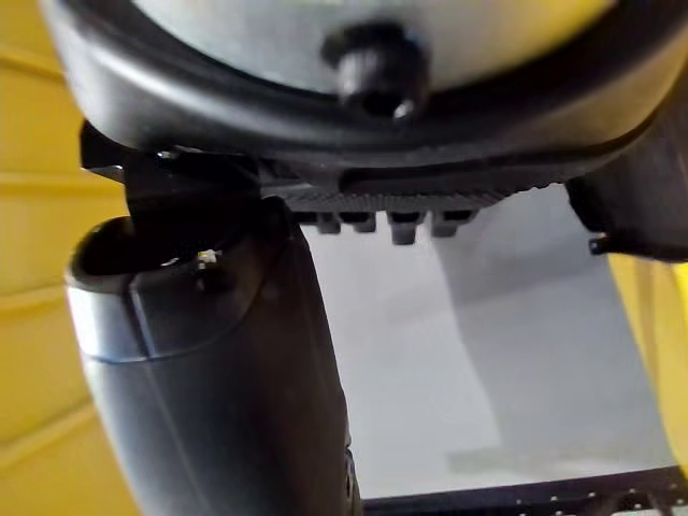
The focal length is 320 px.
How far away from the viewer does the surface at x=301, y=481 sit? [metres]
Close to 0.076m.
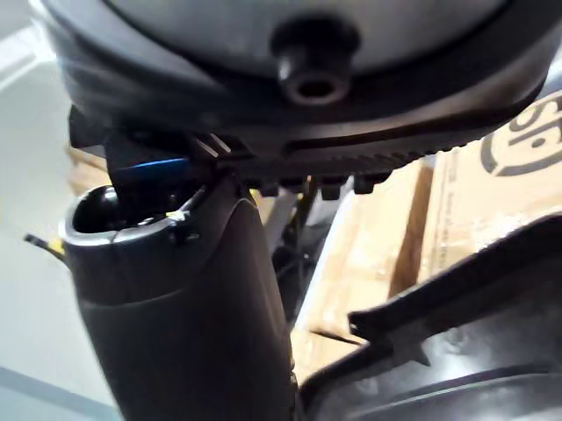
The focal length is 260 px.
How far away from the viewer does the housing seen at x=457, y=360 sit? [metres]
Close to 0.124m.
